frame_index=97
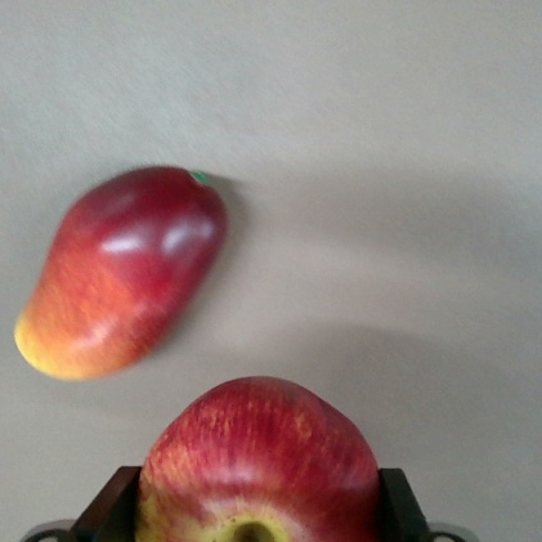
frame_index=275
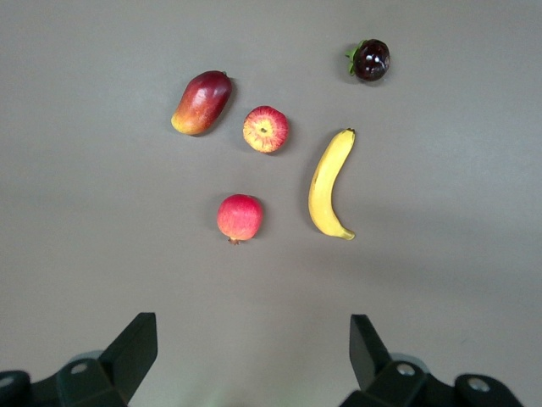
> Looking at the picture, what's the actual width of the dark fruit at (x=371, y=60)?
~5.5 centimeters
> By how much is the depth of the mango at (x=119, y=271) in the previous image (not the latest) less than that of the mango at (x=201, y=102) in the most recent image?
31.8 centimeters
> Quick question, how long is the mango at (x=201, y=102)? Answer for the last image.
~11.3 centimeters
